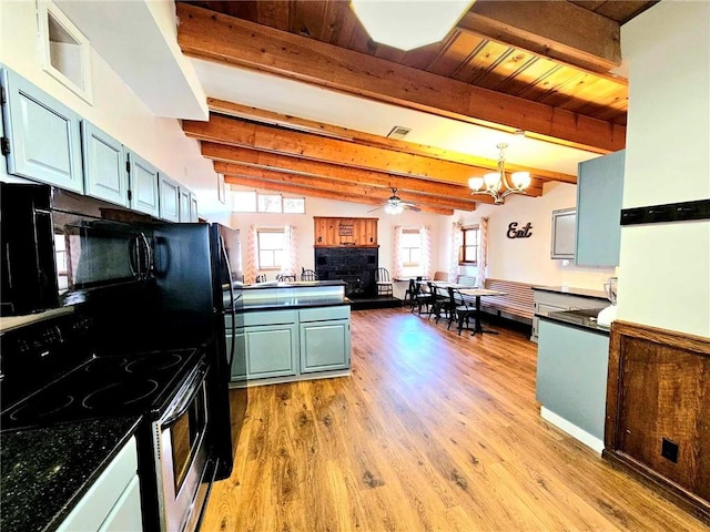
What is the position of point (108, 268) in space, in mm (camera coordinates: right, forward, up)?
(-1089, 1376, -12)

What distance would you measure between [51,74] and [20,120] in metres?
0.40

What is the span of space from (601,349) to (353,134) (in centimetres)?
289

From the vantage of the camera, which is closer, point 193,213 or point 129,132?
point 129,132

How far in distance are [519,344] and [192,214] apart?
4.83 metres

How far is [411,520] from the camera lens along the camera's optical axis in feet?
5.45

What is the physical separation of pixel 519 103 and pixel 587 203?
3.21 ft

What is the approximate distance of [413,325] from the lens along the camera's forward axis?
601cm

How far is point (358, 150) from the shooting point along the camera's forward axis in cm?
420

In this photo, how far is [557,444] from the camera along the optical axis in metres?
2.28

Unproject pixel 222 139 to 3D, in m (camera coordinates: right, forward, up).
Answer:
(-1.54, 3.62, 1.47)

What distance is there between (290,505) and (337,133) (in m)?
3.18

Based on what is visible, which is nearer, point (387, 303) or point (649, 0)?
point (649, 0)

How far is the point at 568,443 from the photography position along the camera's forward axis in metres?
2.29

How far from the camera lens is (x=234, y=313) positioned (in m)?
2.33

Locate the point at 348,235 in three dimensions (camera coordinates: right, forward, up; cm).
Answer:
(-16, 813, 80)

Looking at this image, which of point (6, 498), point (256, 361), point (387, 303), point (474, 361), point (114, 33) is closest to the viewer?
point (6, 498)

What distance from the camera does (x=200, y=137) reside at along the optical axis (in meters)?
3.46

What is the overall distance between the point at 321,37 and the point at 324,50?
74mm

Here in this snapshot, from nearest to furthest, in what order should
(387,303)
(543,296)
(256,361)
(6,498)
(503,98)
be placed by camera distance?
(6,498) < (503,98) < (256,361) < (543,296) < (387,303)

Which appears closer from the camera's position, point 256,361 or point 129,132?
point 129,132

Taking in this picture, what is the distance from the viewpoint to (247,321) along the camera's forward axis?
3160 mm

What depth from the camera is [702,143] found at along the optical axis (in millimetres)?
1579
